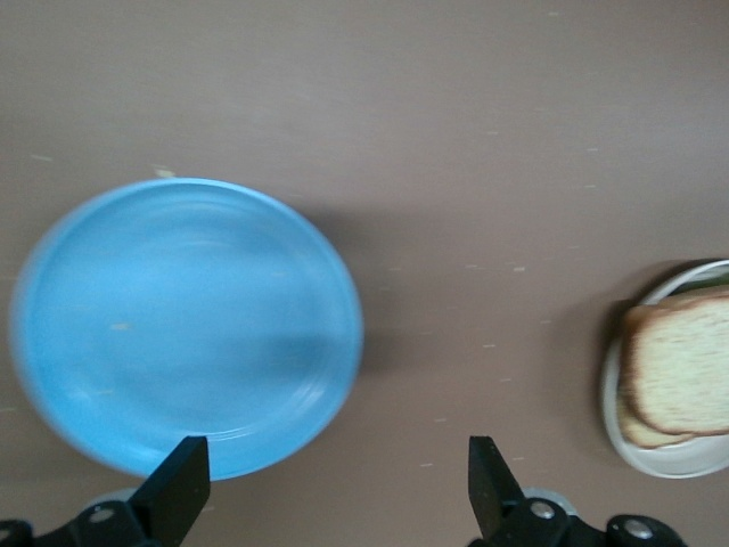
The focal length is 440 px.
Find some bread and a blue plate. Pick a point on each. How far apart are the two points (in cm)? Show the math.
Bread: at (674, 373), depth: about 33.2 cm
Blue plate: at (183, 308), depth: about 28.7 cm
Offset in the image plane: about 35.7 cm
Depth offset = 33.2 - 28.7 = 4.5 cm
Total distance = sqrt(offset in the image plane^2 + depth offset^2) = sqrt(35.7^2 + 4.5^2) = 36.0 cm
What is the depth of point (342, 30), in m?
0.27
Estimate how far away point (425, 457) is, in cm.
36.1
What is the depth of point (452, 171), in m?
0.31
